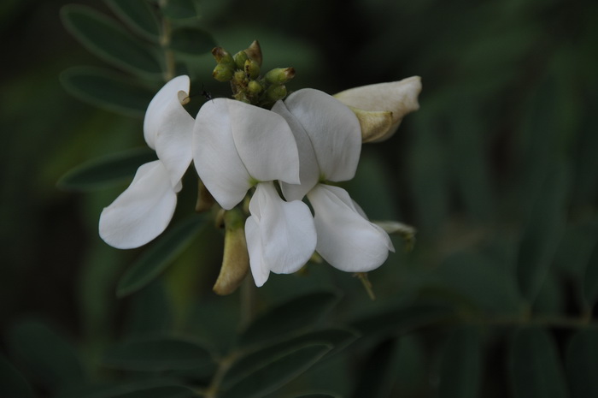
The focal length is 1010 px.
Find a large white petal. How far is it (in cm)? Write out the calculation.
Position in the image: (219, 154)
Endpoints: (208, 101), (231, 208)
Size in pixels = √((231 − 208)² + (208 − 101)²) = 109 px
Real size ≈ 1.4 cm
Depth = focal length × real size / size in pixels = 1010 × 1.4 / 109 = 13.0 cm
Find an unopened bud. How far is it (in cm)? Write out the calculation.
Position in the image: (233, 255)
Endpoints: (229, 294), (237, 210)
Size in pixels = √((237 − 229)² + (294 − 210)²) = 84 px
Real size ≈ 1.1 cm
Depth = focal length × real size / size in pixels = 1010 × 1.1 / 84 = 13.2 cm
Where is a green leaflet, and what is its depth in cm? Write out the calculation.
Position in the image: (158, 354)
Endpoints: (104, 355), (211, 354)
Size in pixels = √((211 − 104)² + (355 − 354)²) = 107 px
Real size ≈ 1.7 cm
Depth = focal length × real size / size in pixels = 1010 × 1.7 / 107 = 16.0 cm
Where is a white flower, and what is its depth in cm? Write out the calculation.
Position in the image: (258, 165)
Endpoints: (219, 98), (294, 271)
Size in pixels = √((294 − 219)² + (271 − 98)²) = 189 px
Real size ≈ 2.4 cm
Depth = focal length × real size / size in pixels = 1010 × 2.4 / 189 = 12.8 cm
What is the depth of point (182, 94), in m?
0.131
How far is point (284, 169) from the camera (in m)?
0.130
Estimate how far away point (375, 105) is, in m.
0.138
